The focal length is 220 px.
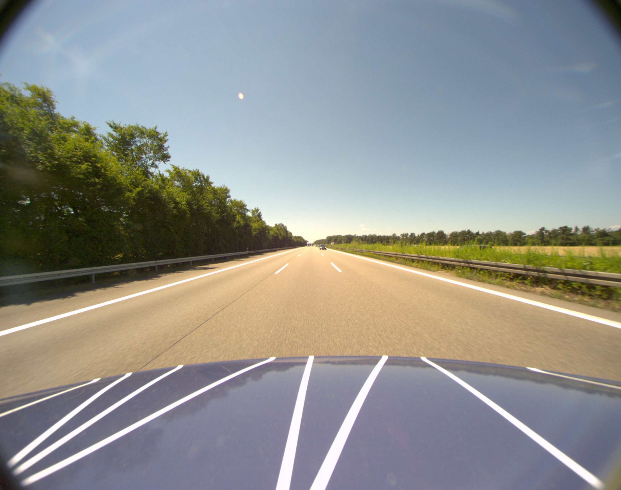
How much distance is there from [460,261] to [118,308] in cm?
1276

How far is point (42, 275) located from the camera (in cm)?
938

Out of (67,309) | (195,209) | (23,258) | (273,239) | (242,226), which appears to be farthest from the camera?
(273,239)

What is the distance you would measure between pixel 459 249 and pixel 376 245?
15318 millimetres

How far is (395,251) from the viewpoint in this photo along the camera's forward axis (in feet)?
61.2

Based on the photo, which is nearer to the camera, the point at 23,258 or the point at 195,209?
the point at 23,258

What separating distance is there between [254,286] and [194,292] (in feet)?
7.20

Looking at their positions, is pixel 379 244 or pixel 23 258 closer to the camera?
pixel 23 258

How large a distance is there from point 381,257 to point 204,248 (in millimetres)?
19264

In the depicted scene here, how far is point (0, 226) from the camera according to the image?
326 inches

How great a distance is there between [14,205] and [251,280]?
9.76 metres

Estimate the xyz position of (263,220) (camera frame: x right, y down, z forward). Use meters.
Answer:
(-13.46, -7.48, 61.44)

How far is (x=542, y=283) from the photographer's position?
22.0 feet

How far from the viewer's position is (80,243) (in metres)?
12.0

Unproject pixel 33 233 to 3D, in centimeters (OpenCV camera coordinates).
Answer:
(-1159, -57, 908)

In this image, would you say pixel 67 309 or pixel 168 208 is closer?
pixel 67 309

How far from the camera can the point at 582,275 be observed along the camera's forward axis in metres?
5.50

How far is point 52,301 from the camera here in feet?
23.7

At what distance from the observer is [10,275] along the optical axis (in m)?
8.54

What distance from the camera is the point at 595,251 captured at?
5.64 m

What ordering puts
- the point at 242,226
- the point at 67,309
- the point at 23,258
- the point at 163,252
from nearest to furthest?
the point at 67,309 → the point at 23,258 → the point at 163,252 → the point at 242,226

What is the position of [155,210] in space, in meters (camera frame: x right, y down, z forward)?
(-11.21, -2.67, 15.65)

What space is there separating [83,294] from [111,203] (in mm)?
6304
